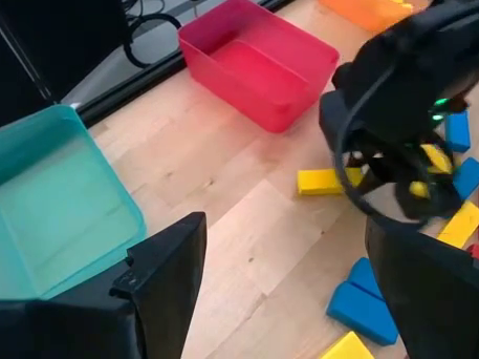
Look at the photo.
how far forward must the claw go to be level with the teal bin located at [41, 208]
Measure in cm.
23.6 cm
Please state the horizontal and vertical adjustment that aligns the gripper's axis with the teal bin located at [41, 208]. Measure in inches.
left 9.6 in; down 4.2 in
